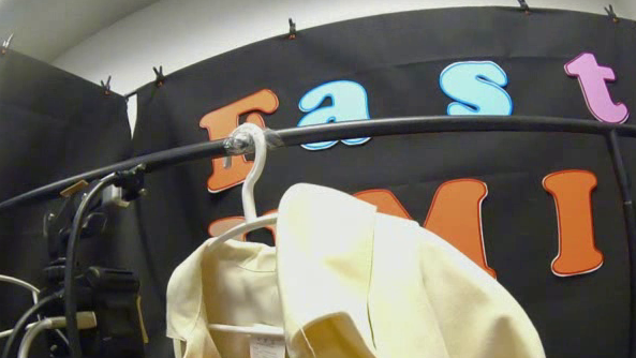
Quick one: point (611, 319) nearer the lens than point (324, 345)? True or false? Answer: false
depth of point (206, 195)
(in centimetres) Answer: 108.7
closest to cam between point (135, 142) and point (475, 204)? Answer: point (475, 204)
